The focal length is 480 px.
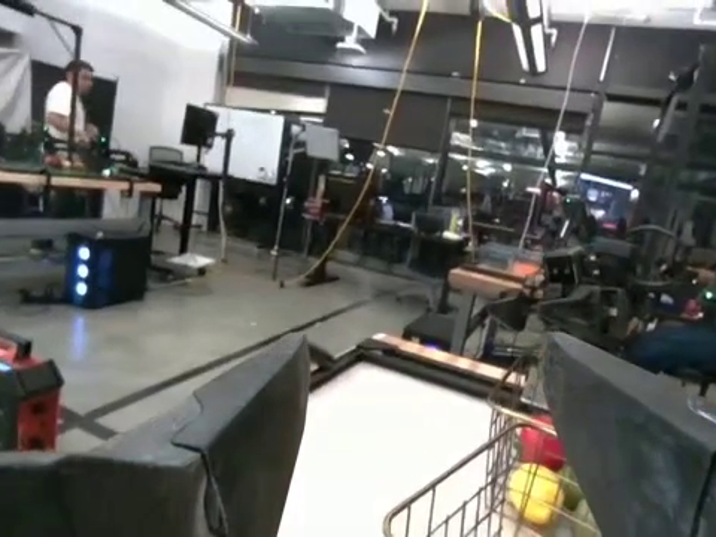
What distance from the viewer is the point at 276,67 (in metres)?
5.400

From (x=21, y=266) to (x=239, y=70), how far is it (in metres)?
3.247

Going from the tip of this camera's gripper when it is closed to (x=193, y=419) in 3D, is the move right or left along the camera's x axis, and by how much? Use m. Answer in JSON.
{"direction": "left", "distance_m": 0.038}

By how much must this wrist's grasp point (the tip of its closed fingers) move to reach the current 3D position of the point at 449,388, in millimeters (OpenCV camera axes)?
(139, 181, 691)

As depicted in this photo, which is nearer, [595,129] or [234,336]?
[234,336]

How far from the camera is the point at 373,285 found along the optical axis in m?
5.357

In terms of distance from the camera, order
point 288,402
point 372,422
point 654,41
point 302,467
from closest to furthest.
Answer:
point 288,402
point 302,467
point 372,422
point 654,41

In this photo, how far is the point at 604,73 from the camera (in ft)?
14.483

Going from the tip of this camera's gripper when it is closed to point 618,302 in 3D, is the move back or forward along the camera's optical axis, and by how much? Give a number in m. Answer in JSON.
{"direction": "forward", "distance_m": 0.431}

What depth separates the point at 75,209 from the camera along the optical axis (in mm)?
3545

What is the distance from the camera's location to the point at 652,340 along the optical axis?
221.2 centimetres

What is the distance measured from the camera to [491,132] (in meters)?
4.718

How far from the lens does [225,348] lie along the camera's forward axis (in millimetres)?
3128

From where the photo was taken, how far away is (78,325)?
3.075m

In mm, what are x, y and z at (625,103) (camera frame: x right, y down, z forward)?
(2497, -1536, 4370)

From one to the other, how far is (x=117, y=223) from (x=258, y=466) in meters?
3.954

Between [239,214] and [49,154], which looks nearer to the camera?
[49,154]

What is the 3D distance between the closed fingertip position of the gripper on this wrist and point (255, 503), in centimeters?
4.9

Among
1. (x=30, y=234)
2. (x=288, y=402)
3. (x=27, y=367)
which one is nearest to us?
(x=288, y=402)

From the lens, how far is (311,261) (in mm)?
5376

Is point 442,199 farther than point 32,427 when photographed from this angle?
Yes

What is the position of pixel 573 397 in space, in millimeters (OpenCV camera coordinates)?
(41, 24, 89)

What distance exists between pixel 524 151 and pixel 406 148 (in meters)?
1.175

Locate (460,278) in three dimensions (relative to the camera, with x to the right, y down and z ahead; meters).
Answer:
(0.462, 0.044, 2.157)

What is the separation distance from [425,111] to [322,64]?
126.8 centimetres

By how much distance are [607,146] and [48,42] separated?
15.862 feet

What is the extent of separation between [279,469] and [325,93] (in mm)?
5515
